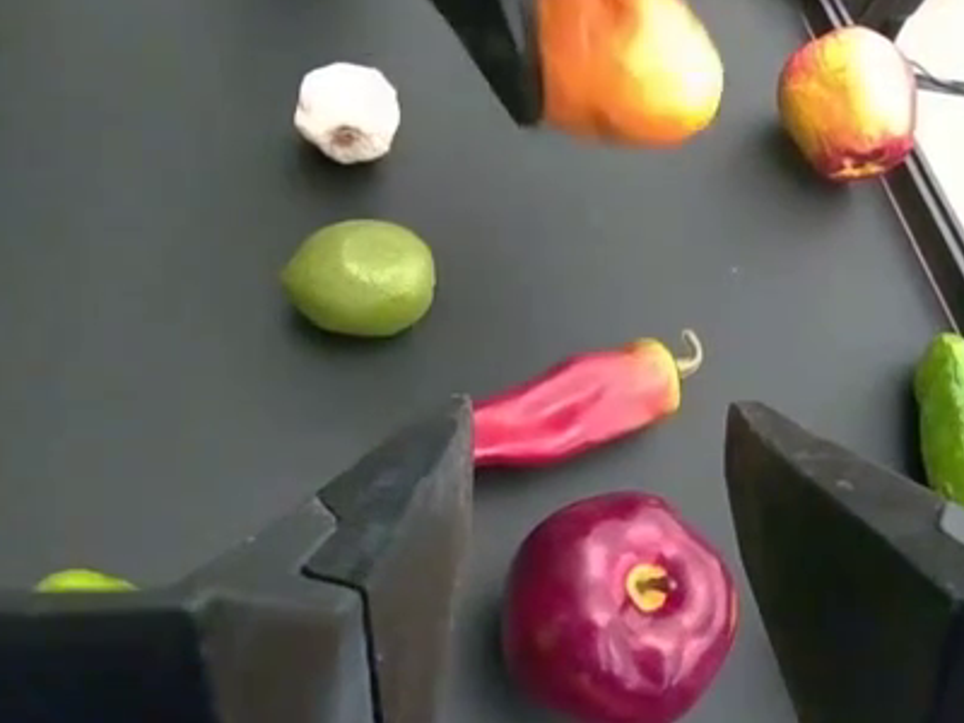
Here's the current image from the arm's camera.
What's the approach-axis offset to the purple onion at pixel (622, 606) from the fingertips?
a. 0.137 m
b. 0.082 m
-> b. 0.082 m
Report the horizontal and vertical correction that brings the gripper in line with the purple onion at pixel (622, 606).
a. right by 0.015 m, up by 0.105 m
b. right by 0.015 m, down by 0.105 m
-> b. right by 0.015 m, down by 0.105 m
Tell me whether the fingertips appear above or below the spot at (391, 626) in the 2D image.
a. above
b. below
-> a. above
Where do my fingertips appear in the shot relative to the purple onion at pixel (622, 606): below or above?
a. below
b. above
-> b. above
